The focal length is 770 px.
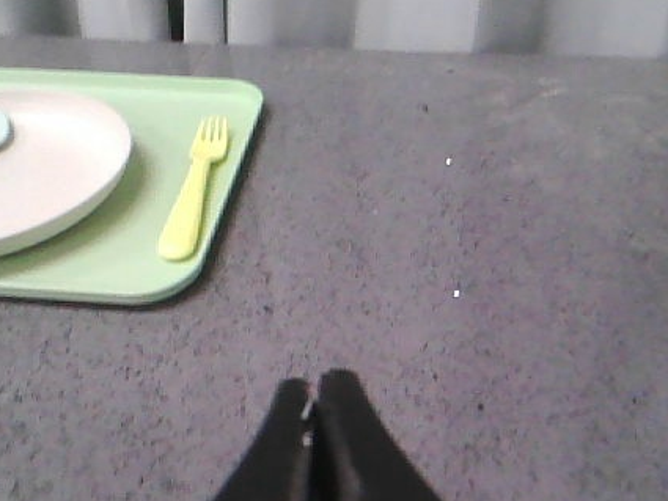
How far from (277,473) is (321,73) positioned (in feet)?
1.986

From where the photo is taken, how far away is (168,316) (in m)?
0.418

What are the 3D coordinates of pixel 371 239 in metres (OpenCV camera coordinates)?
(0.023, -0.007, 0.474)

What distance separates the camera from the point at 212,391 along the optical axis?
375 millimetres

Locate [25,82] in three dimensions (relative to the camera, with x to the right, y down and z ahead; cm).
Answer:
(-25.8, -14.1, 63.9)

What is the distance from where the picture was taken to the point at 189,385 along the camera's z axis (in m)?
0.378

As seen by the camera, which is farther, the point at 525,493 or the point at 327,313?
the point at 327,313

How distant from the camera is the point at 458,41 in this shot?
0.698 meters

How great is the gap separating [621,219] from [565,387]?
0.156 meters

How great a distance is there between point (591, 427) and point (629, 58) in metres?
0.432

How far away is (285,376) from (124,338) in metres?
0.089

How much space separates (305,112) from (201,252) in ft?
0.682

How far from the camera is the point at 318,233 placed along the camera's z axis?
1.569 feet

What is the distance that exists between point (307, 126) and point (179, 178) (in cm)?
11.6

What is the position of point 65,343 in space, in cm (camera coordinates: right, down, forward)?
(-13.9, 4.8, 40.1)

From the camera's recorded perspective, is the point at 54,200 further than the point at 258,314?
Yes

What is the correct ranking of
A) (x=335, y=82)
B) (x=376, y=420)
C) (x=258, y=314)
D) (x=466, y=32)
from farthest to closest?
1. (x=466, y=32)
2. (x=335, y=82)
3. (x=258, y=314)
4. (x=376, y=420)

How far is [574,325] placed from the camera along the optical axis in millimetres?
413

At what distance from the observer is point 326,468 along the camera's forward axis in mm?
91

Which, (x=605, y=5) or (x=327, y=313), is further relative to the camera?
(x=605, y=5)

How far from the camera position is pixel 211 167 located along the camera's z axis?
535 mm

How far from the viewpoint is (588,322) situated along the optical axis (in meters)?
0.415

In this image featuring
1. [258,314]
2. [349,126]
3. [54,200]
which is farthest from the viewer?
[349,126]
